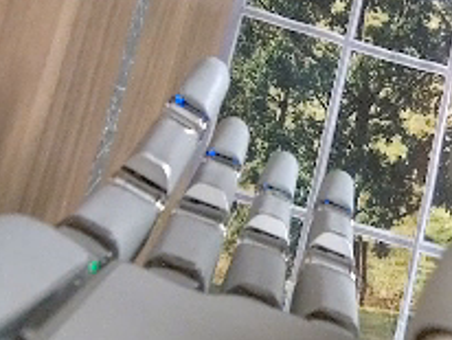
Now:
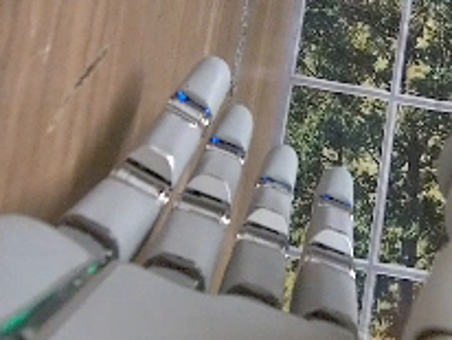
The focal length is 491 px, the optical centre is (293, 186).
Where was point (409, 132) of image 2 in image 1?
[361, 81]
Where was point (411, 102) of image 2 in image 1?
[365, 49]
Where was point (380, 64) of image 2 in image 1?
[337, 6]
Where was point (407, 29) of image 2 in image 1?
out of view
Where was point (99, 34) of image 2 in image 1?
out of view
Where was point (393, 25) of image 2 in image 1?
out of view
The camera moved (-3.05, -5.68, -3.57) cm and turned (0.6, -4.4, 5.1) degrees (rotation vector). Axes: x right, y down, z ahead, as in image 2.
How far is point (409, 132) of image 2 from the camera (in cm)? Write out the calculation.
In image 1: (361, 81)
Lens distortion: small, but non-square pixels can throw off triangulation
Depth ≈ 61.5 cm
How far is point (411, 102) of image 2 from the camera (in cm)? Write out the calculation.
In image 1: (365, 49)
Lens distortion: small, but non-square pixels can throw off triangulation
Depth ≈ 62.0 cm
